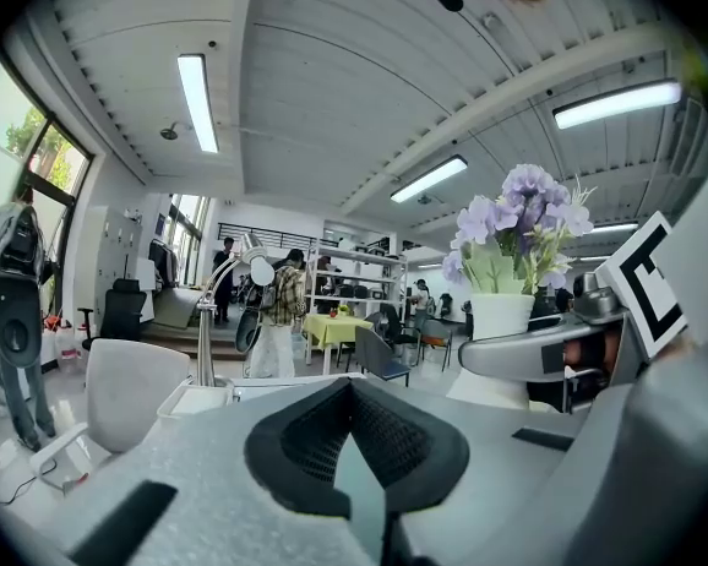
Work out how far the spot at [397, 174] is from the camera's viewpoint. Answer in centimetres. Measured from the camera, the spot at [397, 174] is 218 cm away.
Can you tell how far the spot at [229, 145] is from the camera? Answer in centimetres. In camera coordinates, the spot at [229, 145] has a depth of 178 cm.
What's the depth to the spot at [478, 328]? Answer in centimetres. Looking through the camera, the spot at [478, 328] is about 14 cm away.
What's the distance from my viewpoint to the spot at [191, 174]? Answer in centimetres. The z-distance from the camera to the spot at [191, 174] is 221 cm.
what depth is the spot at [267, 188] at
Answer in centimetres. The camera depth at the spot at [267, 188] is 287 cm.
I want to know how far the spot at [437, 260] is from the camera. Answer in centimetres. The range from the camera to the spot at [437, 260] is 451 cm.
